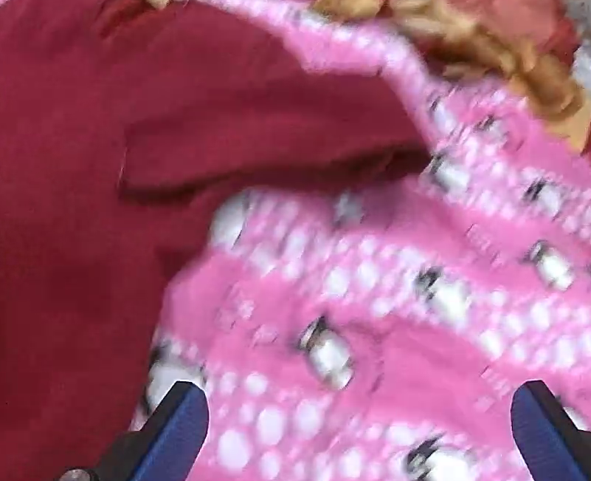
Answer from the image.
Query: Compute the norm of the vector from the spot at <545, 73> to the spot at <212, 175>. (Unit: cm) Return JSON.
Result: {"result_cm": 44.6}
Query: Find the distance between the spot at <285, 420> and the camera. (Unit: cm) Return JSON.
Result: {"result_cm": 25.6}
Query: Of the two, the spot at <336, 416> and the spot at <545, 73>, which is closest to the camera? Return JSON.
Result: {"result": "spot at <336, 416>"}
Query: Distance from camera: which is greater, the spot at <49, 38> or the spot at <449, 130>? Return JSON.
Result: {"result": "spot at <449, 130>"}
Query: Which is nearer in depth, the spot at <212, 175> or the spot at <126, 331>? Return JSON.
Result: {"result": "spot at <126, 331>"}
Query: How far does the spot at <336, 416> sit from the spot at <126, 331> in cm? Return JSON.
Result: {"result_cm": 13.9}
